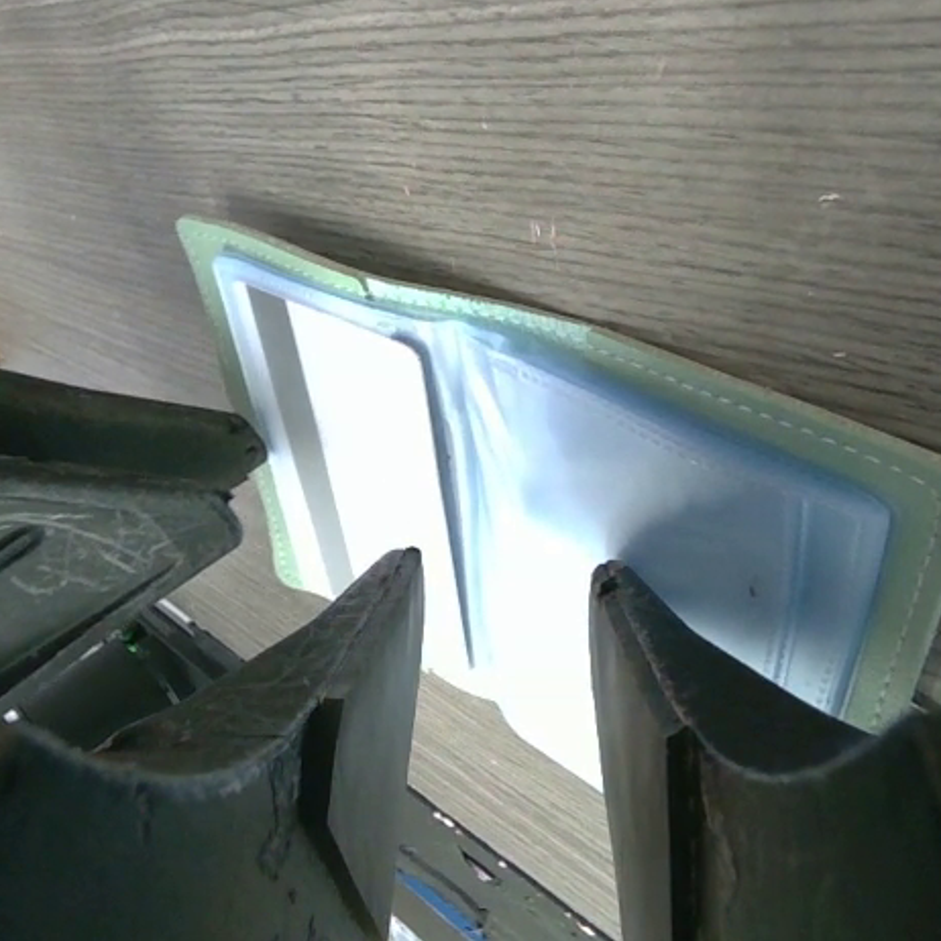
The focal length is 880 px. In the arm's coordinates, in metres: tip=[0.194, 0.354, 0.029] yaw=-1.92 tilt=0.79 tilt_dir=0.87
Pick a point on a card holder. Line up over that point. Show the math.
Card holder: at (485, 434)
Where the gripper would land: (554, 537)
Gap right in the picture: about -0.015 m
Gap up in the picture: about 0.016 m
Picture right, in the arm's axes = (cos(yaw), sin(yaw)) = (cos(-1.92), sin(-1.92)) = (-0.342, -0.940)
Picture up, in the arm's axes = (-sin(yaw), cos(yaw)) = (0.940, -0.342)
Move = gap right * picture right + gap up * picture up = -0.015 * (-0.342, -0.940) + 0.016 * (0.940, -0.342) = (0.020, 0.009) m
Target = tip + move = (0.194, 0.354) + (0.020, 0.009) = (0.214, 0.363) m
Length of the move = sqrt(0.020^2 + 0.009^2) = 0.022 m
Lined up before the move (within 0.02 m)? 0.022 >= 0.02, so no
